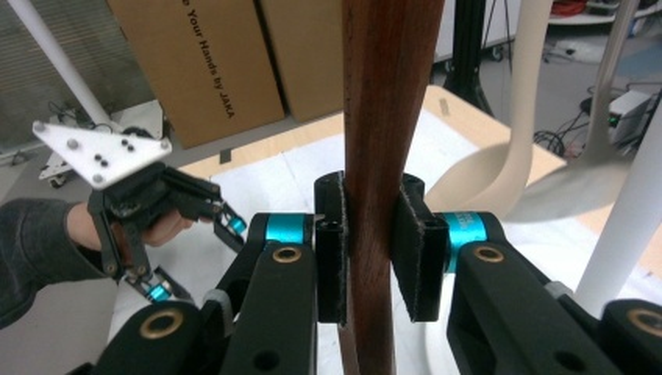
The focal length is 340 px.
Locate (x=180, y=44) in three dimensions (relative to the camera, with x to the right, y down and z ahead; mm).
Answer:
(-729, -686, 1629)

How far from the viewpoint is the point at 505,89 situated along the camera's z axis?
193.7 cm

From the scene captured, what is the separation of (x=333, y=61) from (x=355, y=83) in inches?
74.42

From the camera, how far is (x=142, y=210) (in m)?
0.294

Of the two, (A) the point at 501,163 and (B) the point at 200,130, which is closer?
(A) the point at 501,163

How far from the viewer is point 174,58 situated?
1.652 m

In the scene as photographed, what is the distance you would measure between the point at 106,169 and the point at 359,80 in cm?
24.3

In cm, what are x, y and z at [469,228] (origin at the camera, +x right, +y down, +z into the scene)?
(3.3, 1.0, 8.0)

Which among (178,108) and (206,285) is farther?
(178,108)

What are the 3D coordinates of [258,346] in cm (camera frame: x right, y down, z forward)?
(-1.0, 2.2, 4.7)

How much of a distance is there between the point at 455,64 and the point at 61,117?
223.7 cm

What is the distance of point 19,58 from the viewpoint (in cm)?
195.3

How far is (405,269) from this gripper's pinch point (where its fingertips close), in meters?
0.031

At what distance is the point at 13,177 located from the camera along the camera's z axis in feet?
6.738

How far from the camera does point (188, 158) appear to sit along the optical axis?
185.9 cm

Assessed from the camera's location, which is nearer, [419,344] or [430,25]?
[430,25]

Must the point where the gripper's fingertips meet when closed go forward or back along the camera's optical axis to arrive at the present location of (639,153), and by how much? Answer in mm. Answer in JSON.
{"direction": "forward", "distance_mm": 38}

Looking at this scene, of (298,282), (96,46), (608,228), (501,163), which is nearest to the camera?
(298,282)

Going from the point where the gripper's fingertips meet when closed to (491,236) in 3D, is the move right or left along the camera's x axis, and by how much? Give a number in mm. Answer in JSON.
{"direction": "right", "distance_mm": 28}

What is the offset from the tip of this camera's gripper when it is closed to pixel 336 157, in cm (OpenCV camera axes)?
(-0.1, -5.3, 41.6)

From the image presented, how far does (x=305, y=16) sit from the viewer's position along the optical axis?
1668 millimetres

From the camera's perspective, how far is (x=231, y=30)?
1.674 metres

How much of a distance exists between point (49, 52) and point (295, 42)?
1.284 meters

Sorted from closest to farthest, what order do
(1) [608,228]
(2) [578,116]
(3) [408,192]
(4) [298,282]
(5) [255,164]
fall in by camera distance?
(4) [298,282], (3) [408,192], (1) [608,228], (5) [255,164], (2) [578,116]

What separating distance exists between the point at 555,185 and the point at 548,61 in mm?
2370

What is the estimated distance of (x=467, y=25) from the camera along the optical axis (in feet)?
4.117

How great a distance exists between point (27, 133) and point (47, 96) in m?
0.299
